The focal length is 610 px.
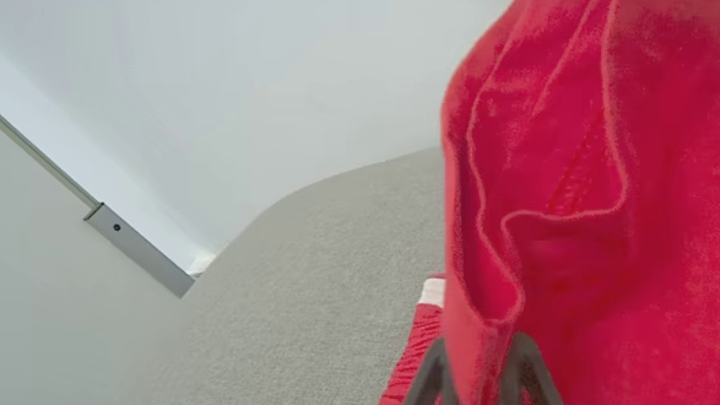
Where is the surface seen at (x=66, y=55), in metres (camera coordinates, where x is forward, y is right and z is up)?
(1.038, -0.410, 0.200)

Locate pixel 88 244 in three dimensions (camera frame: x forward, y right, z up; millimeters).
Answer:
(1160, -453, -81)

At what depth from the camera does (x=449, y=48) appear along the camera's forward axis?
64.6cm

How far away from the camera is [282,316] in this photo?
1.346ft

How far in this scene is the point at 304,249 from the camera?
483mm

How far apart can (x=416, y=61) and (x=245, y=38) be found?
228 mm

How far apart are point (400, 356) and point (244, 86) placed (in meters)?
0.637

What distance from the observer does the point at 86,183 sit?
1.157 metres

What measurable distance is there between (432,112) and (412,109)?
0.088ft

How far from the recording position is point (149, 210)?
1223 millimetres

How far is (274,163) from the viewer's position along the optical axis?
0.937 m

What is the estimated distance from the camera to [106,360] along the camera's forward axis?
3.710 ft

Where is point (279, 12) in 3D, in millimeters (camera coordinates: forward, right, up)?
(752, -81, 201)

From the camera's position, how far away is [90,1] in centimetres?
92.4

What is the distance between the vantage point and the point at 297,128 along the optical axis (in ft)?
2.821

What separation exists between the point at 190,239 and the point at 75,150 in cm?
22.5

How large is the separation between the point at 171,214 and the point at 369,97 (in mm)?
583
